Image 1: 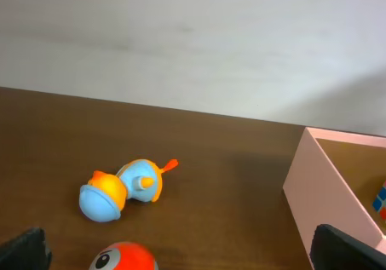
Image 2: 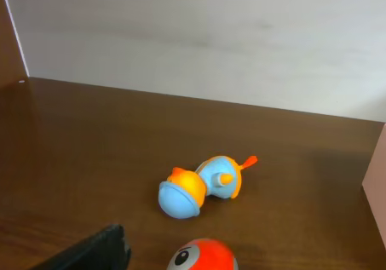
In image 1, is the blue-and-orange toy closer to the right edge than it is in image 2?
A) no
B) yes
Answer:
A
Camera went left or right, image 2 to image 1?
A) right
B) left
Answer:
A
